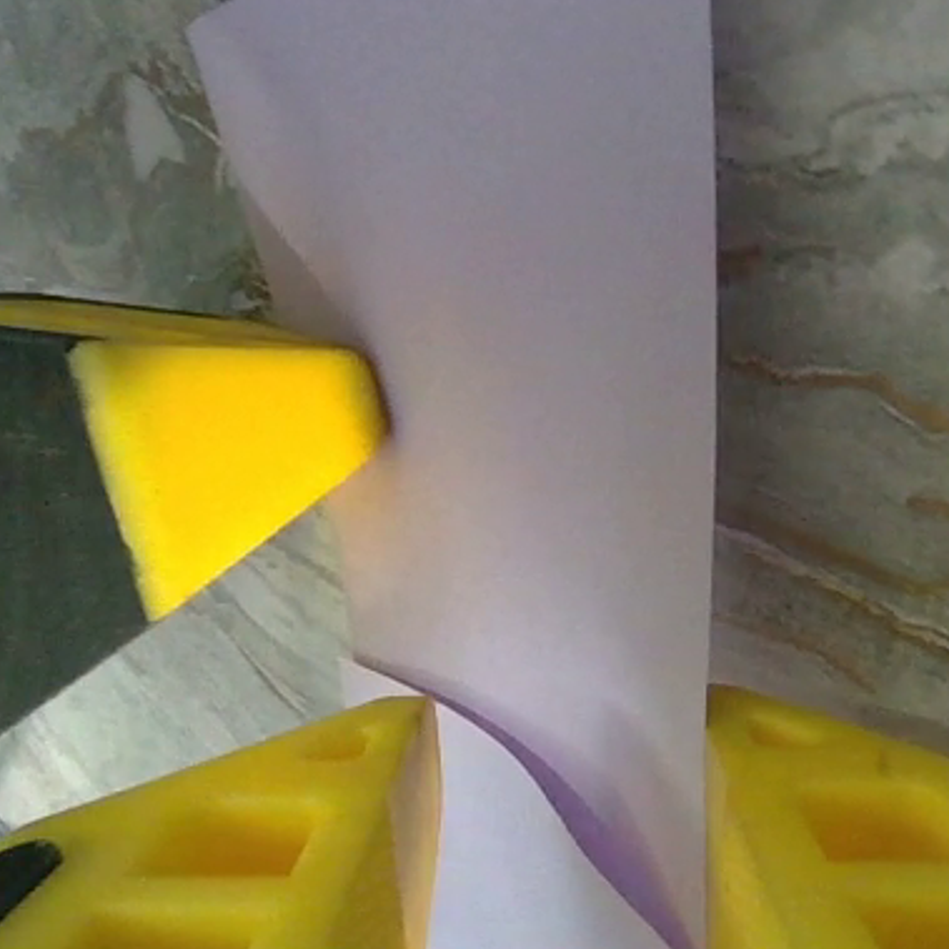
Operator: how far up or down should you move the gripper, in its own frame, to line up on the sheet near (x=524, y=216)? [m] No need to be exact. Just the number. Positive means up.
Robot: 0.04
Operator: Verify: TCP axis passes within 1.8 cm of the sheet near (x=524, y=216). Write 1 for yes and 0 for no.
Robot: 0
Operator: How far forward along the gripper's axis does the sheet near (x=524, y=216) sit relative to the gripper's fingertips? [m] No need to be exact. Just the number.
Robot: 0.04
